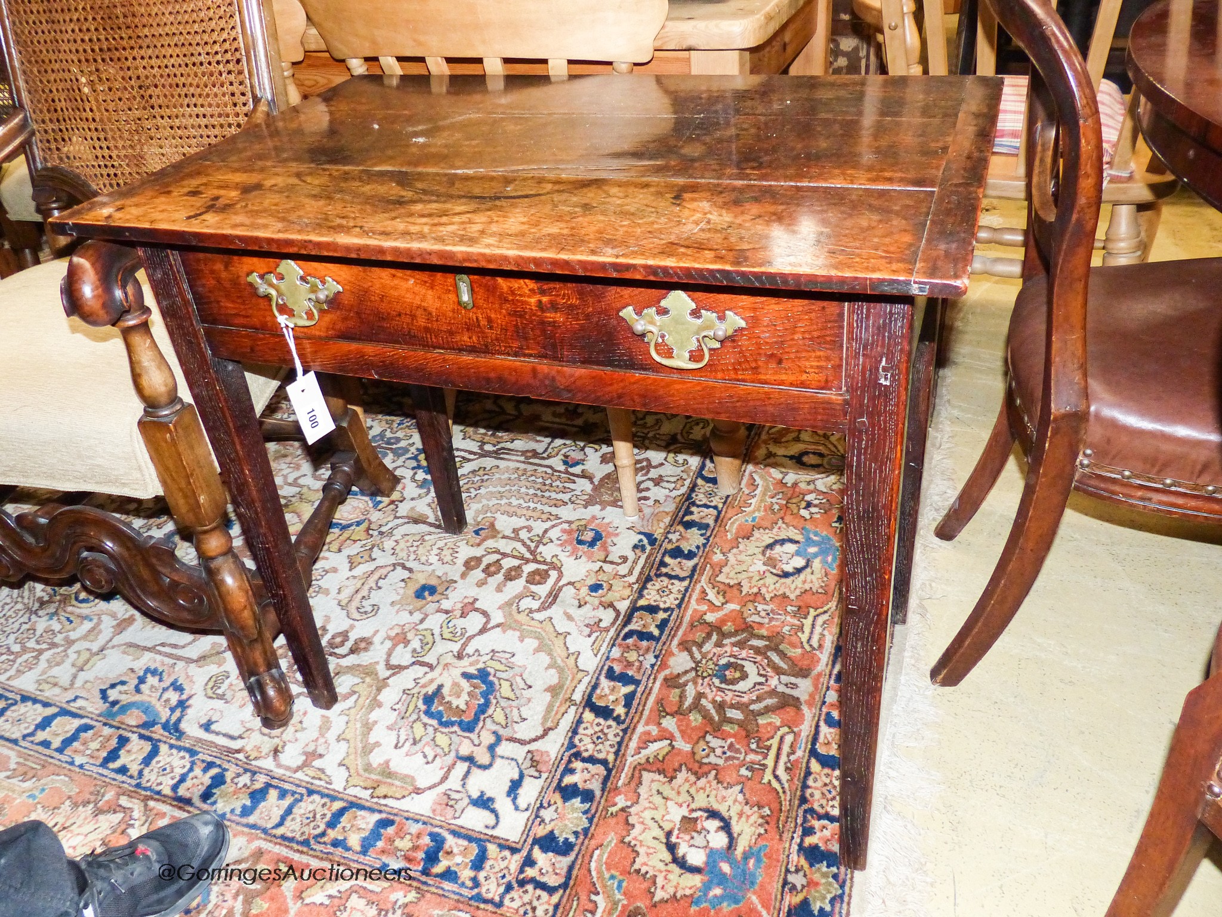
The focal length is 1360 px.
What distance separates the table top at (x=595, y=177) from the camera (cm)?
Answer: 129.8 cm.
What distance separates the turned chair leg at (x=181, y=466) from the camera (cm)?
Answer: 145.5 cm.
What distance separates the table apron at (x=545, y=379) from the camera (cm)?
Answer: 126.3 cm.
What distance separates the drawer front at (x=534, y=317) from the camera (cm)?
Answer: 122.8 cm.
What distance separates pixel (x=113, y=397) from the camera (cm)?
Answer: 150.7 cm.
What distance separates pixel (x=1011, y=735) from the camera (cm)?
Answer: 158.1 cm.
